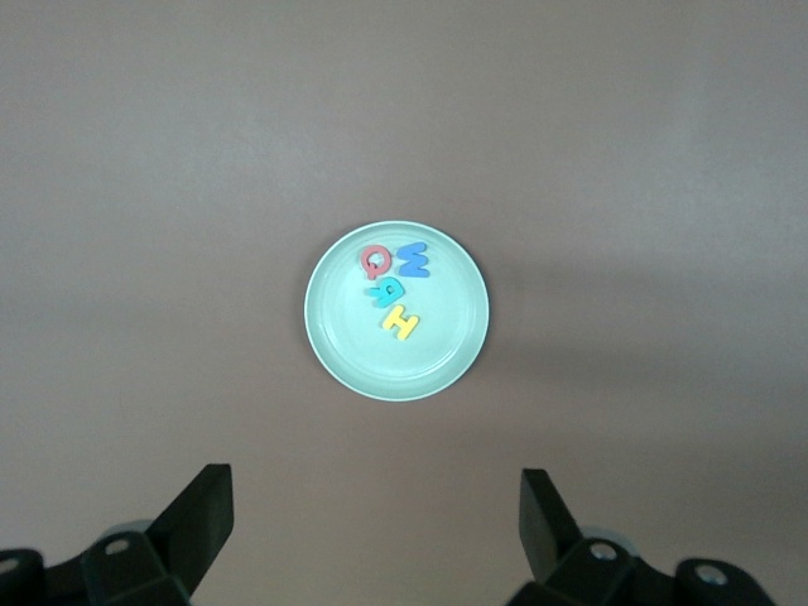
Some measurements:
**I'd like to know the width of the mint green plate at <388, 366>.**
20.0 centimetres

